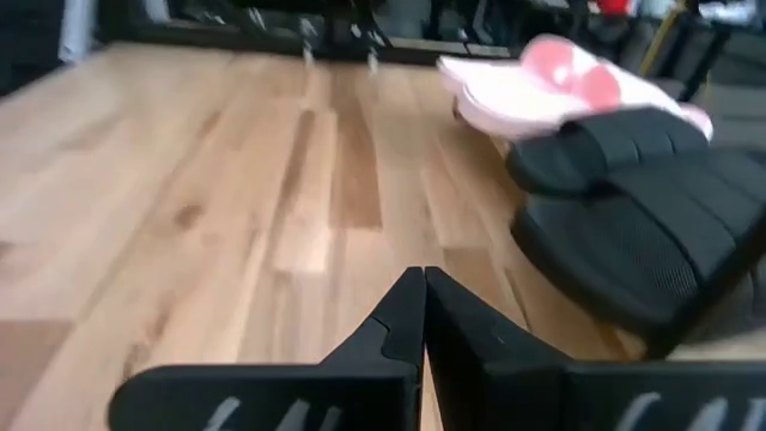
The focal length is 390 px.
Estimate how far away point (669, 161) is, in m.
0.227
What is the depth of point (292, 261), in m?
0.276
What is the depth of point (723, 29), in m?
2.337
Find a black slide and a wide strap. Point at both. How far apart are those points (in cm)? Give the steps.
Black slide: pixel (559, 162), depth ~ 27.0 cm
Wide strap: pixel (695, 193), depth ~ 19.7 cm
Offset across the image ~ 4.7 cm
Depth offset = 27.0 - 19.7 = 7.3 cm
Straight-line distance = sqrt(offset across the image**2 + depth offset**2) = sqrt(4.7**2 + 7.3**2) = 8.7 cm
